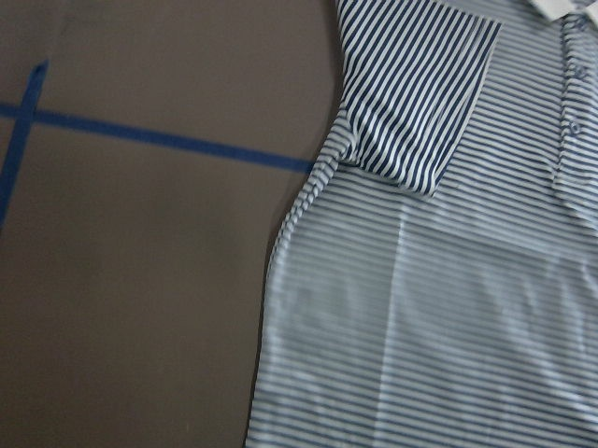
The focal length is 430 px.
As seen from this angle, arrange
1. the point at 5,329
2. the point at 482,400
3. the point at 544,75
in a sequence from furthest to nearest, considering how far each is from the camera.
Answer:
the point at 544,75
the point at 482,400
the point at 5,329

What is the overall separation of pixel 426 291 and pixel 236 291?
0.134 m

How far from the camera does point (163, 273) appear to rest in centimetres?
28.2

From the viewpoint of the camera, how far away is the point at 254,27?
12.74 inches

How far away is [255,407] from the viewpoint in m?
0.277

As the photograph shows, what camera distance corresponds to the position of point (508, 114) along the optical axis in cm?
34.6

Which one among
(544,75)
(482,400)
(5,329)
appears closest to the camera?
(5,329)

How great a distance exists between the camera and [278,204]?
0.304 metres

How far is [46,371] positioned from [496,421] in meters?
0.298

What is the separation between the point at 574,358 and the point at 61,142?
39.1 centimetres

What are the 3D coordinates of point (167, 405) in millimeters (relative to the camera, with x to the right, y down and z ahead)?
(-82, 111, 270)

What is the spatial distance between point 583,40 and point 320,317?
33.2 cm

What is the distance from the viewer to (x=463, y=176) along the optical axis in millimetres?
330

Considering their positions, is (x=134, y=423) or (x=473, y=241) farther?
(x=473, y=241)

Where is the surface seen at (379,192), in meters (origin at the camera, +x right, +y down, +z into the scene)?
(0.059, -0.025, 0.318)

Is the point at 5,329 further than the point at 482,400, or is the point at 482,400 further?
the point at 482,400

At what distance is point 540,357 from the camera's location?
31.4 cm

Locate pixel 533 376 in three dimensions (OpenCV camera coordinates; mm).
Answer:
(169, 108, 312)

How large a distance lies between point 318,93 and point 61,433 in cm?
28.0

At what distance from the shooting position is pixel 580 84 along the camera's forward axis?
14.15 inches

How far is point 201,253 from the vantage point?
0.948 ft

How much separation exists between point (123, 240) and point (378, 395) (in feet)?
0.646
